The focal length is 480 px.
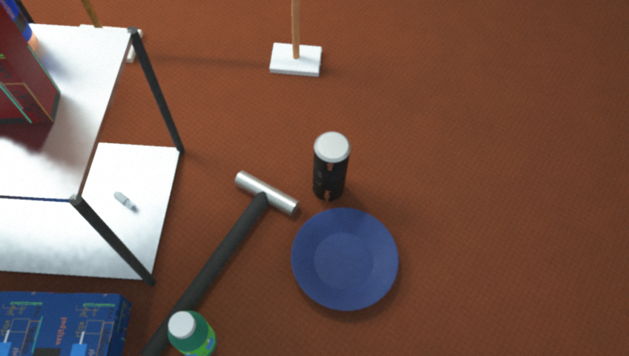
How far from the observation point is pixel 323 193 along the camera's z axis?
0.771 m

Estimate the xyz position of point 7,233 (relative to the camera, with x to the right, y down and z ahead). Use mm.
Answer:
(-476, 86, 746)

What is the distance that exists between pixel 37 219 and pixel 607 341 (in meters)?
0.883

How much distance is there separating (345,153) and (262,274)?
0.744 feet

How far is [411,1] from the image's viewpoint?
103.5 centimetres

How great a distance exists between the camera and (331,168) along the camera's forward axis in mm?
698

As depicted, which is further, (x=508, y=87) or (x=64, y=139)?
(x=508, y=87)

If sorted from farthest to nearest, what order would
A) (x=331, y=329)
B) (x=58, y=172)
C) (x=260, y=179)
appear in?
(x=260, y=179)
(x=331, y=329)
(x=58, y=172)

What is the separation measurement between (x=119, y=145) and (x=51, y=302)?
28.7 cm

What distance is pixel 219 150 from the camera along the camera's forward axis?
84.1 centimetres

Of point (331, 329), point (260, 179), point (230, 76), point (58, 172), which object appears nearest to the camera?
point (58, 172)

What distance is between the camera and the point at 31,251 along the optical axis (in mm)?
733

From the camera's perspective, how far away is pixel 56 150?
506 mm

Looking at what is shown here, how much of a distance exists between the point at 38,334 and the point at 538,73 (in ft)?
3.135

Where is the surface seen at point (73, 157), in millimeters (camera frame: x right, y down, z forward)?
(-252, -21, 502)

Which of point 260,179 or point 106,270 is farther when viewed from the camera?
point 260,179

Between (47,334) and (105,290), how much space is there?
3.99 inches

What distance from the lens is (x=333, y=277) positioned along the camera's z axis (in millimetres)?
731

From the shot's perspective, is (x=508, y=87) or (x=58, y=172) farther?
(x=508, y=87)

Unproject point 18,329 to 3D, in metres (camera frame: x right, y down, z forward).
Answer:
(-0.390, 0.200, 0.634)

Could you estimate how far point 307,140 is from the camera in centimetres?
85.5

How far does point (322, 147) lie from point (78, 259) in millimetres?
406

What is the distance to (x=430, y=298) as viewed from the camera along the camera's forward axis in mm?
723
